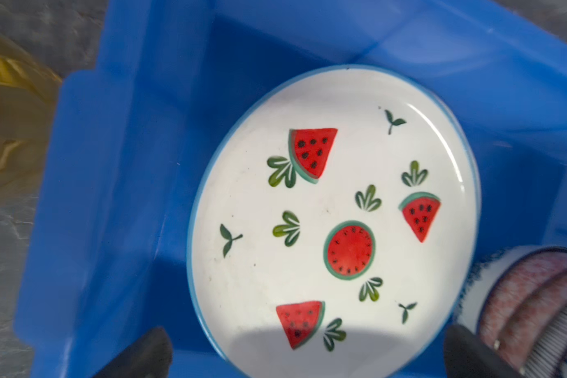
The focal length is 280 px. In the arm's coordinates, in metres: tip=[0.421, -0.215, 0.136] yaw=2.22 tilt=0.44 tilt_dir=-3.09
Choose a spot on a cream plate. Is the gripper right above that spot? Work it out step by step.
Cream plate: at (332, 234)
Going straight down, the gripper lands at: (264, 262)
Offset right in the image: about 0.045 m
Offset up in the image: about 0.013 m
Image right, in the arm's axes = (cos(yaw), sin(yaw)) = (cos(2.22), sin(2.22)) = (-0.605, 0.797)
Image up, in the arm's axes = (-sin(yaw), cos(yaw)) = (-0.797, -0.605)
Move = offset right * image right + offset up * image up = 0.045 * (-0.605, 0.797) + 0.013 * (-0.797, -0.605) = (-0.038, 0.028) m
New position = tip + move = (0.421, -0.215) + (-0.038, 0.028) = (0.383, -0.187) m
Length of the move = sqrt((-0.038)^2 + 0.028^2) = 0.047 m
Lined up (within 0.02 m)? 0.047 >= 0.02, so no
